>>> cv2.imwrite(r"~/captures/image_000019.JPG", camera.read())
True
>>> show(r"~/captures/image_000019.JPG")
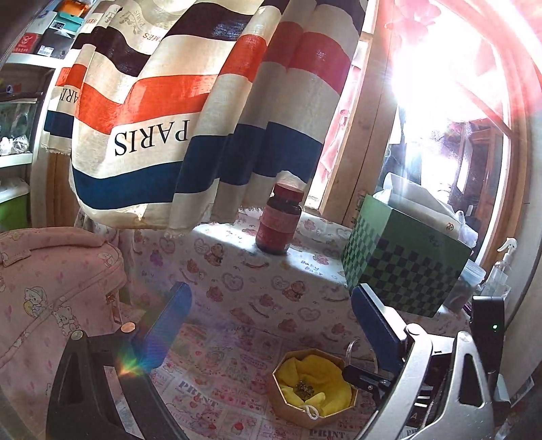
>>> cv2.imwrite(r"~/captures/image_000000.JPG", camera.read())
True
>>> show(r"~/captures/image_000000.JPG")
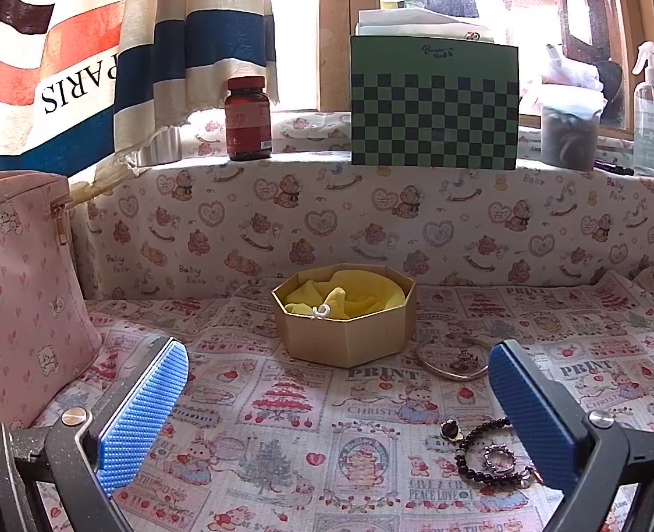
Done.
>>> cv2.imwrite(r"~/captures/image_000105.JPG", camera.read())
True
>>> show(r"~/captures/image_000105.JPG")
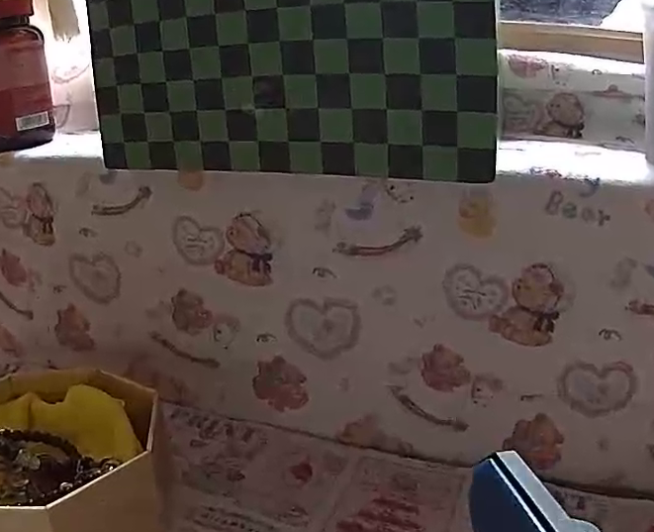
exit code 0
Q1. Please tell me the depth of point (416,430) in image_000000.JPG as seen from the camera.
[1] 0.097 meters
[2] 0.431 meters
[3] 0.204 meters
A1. [3]

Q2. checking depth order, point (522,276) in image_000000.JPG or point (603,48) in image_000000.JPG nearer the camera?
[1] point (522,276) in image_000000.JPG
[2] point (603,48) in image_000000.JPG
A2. [1]

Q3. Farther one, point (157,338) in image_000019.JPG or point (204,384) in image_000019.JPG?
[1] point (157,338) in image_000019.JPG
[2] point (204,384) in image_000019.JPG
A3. [2]

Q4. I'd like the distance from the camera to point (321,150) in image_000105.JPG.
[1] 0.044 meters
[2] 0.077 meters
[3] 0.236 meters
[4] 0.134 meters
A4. [3]

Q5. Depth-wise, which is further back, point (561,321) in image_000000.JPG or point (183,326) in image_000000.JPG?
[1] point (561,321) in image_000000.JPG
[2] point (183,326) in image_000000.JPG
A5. [2]

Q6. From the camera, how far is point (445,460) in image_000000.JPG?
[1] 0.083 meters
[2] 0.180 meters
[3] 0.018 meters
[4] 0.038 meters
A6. [2]

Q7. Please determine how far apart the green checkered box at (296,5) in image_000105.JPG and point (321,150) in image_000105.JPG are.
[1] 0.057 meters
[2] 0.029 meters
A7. [1]

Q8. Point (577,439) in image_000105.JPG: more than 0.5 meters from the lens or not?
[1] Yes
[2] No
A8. [2]

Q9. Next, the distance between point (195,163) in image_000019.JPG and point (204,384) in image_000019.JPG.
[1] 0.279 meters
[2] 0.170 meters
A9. [1]

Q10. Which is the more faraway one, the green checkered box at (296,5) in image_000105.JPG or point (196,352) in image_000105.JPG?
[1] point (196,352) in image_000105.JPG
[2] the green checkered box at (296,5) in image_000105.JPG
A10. [1]

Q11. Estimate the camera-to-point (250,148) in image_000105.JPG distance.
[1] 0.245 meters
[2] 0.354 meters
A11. [1]

